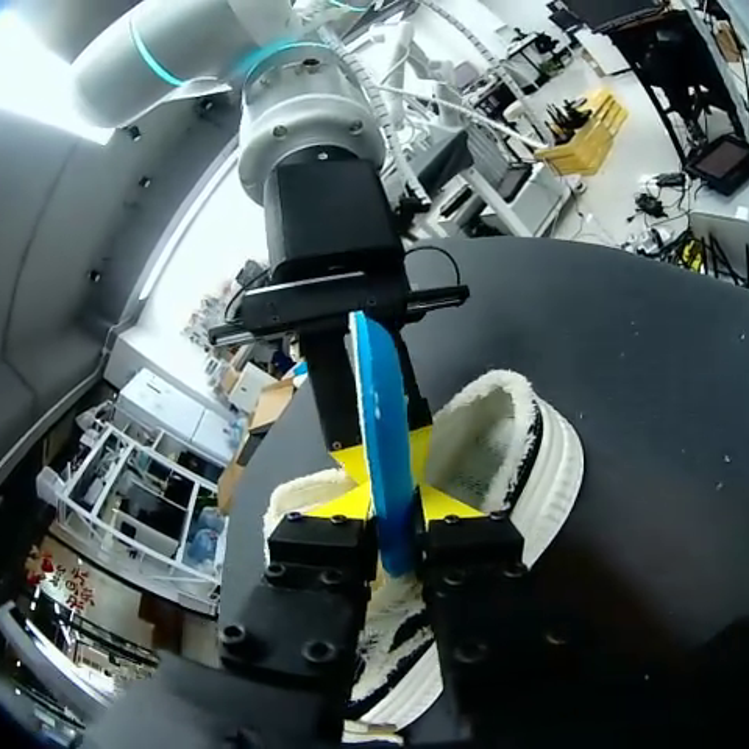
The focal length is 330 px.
The insole is roughly 13 mm across.
